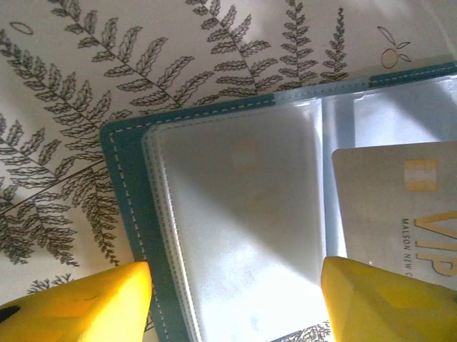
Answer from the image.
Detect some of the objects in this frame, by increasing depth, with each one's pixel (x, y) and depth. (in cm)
1. silver VIP card: [398, 203], 9.0 cm
2. teal card holder: [346, 108], 10.4 cm

